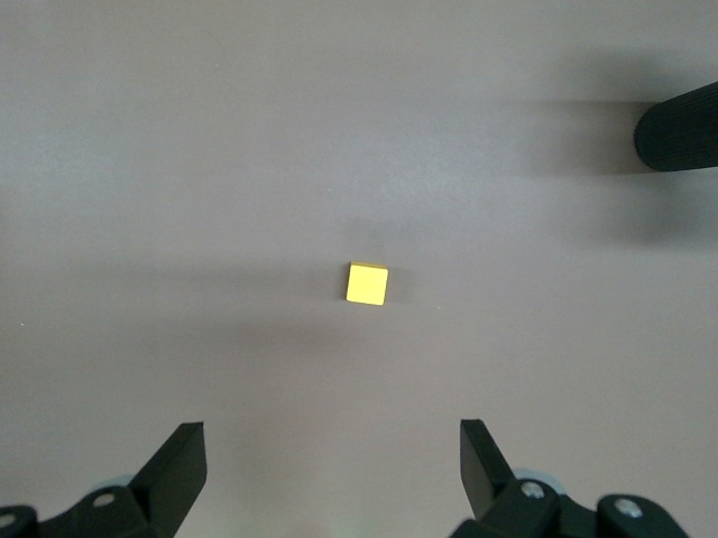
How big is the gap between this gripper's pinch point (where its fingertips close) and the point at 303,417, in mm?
522

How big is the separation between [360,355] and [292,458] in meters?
0.196

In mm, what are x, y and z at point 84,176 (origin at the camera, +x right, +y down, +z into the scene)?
(-389, -132, 604)

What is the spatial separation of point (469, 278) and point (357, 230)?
6.89 inches

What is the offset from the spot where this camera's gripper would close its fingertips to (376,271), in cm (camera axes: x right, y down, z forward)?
(3.0, -5.8, 41.4)

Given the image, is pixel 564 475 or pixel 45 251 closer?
pixel 45 251

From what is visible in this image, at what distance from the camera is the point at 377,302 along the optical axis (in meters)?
0.581

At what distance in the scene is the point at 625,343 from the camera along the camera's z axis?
25.05 inches

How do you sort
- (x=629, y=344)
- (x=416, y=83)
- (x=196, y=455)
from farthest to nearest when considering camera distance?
1. (x=629, y=344)
2. (x=416, y=83)
3. (x=196, y=455)

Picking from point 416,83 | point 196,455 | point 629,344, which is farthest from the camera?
point 629,344

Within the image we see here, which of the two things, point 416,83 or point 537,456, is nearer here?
point 416,83

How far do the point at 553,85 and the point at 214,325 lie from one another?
0.583m

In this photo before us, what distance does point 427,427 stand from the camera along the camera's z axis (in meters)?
0.656

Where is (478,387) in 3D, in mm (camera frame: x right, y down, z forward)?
(174, 174, 647)

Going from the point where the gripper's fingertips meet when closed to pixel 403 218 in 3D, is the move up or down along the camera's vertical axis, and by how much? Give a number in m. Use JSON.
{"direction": "up", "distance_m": 0.134}

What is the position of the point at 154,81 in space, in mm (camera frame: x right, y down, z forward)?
(-283, -258, 586)

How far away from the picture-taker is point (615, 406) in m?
0.650

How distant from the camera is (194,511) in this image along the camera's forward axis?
67.8 cm

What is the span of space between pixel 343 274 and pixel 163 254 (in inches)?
10.25

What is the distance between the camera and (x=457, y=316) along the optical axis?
2.073ft

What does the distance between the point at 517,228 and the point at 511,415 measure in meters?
0.282

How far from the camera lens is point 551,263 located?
620 millimetres

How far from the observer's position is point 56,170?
0.603 meters

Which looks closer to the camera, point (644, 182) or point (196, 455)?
point (196, 455)

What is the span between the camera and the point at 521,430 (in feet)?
2.153

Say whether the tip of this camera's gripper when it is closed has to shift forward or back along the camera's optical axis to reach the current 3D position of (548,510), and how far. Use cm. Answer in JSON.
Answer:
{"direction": "back", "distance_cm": 6.6}

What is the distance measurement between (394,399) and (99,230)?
0.493m
